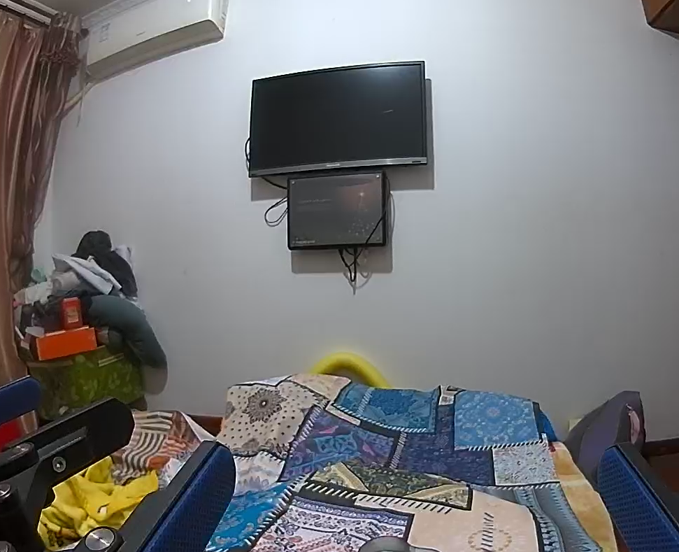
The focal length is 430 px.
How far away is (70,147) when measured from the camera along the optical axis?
207.9 cm

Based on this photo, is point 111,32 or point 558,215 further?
point 111,32

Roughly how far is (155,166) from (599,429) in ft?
7.404

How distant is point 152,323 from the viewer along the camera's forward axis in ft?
6.454

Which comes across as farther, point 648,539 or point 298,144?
point 298,144

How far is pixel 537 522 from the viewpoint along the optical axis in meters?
0.458

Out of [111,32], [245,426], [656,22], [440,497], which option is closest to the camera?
[440,497]

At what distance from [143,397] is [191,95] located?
1487mm

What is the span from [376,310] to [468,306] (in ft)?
1.204

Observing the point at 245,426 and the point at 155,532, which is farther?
the point at 245,426

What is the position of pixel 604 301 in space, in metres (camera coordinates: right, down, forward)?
(1.057, 0.083, 1.502)

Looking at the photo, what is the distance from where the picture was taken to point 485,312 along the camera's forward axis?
161.7cm

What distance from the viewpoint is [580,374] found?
60.42 inches

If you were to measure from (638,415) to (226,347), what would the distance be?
1.738 metres

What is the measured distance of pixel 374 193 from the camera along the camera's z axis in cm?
162.3

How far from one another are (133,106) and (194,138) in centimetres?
49.0

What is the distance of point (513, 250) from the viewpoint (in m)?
1.582

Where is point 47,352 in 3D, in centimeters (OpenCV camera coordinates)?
(-123.0, 26.3, 147.3)

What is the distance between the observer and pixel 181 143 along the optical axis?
6.219ft

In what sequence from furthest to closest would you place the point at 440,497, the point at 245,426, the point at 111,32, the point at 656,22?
the point at 111,32 > the point at 656,22 > the point at 245,426 > the point at 440,497

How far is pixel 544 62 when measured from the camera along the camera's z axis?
1.511 metres

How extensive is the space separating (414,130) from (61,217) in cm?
196.3

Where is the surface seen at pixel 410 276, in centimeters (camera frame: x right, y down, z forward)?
(27.5, 0.2, 168.0)
